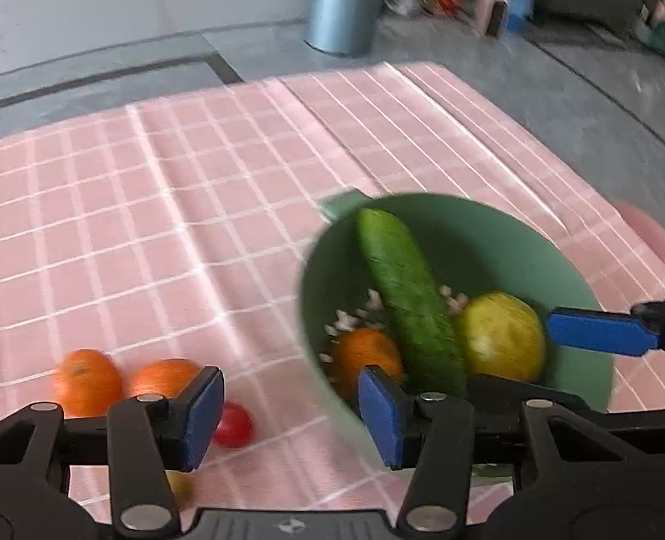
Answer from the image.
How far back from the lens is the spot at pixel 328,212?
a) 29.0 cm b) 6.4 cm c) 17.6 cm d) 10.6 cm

a

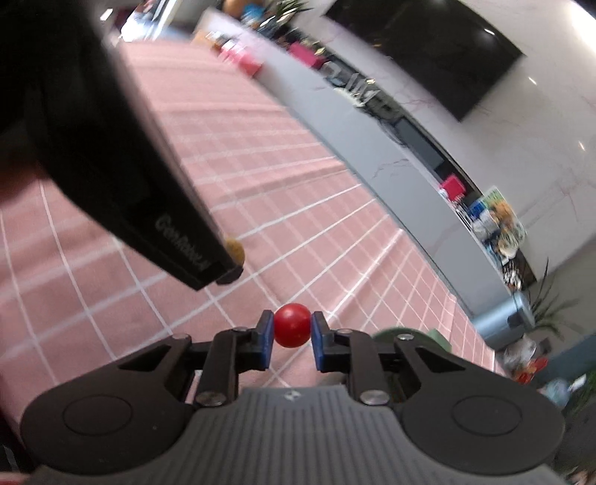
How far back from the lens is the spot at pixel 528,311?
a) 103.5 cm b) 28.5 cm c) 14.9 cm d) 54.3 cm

a

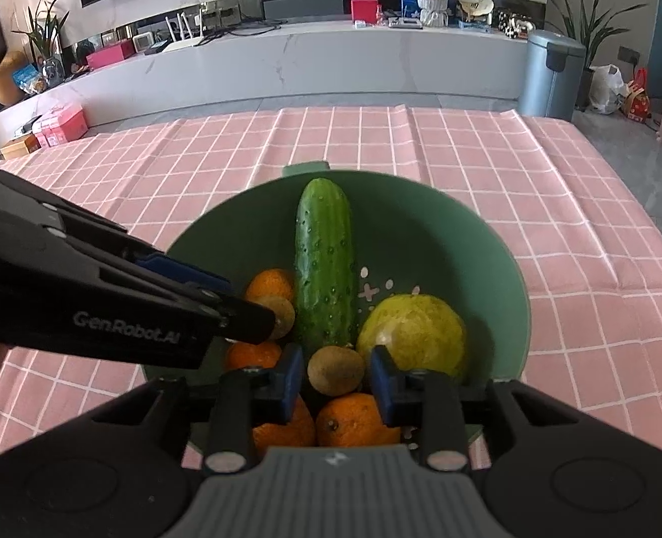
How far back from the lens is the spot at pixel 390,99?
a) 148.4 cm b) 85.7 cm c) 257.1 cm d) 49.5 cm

a

